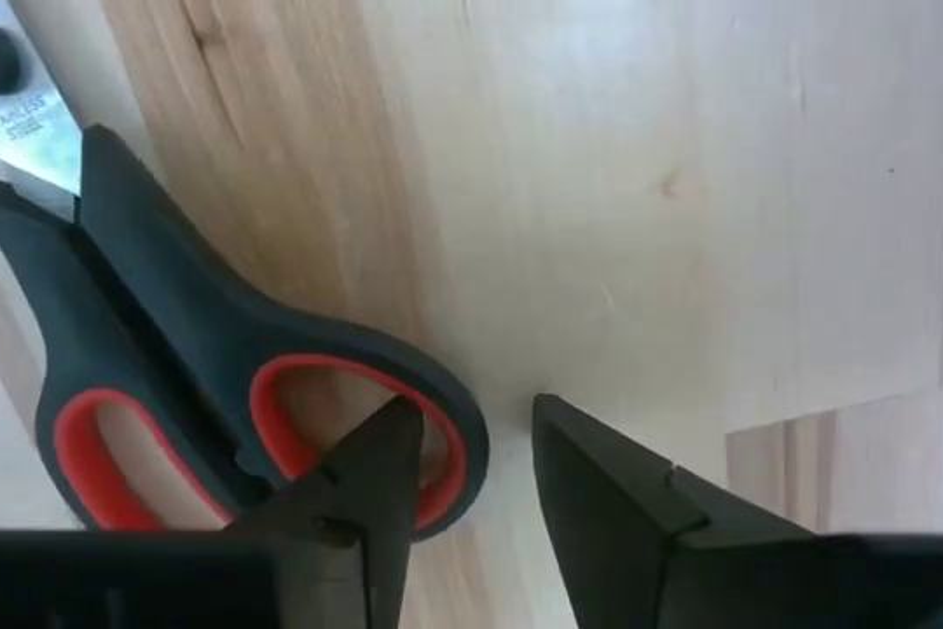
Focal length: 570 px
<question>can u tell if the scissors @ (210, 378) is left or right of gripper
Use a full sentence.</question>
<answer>To reach the scissors @ (210, 378), the hand has to go left.</answer>
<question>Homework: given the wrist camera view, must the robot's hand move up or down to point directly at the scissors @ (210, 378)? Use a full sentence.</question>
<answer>Seen from the hand camera, aiming at the scissors @ (210, 378) calls for a shift up.</answer>
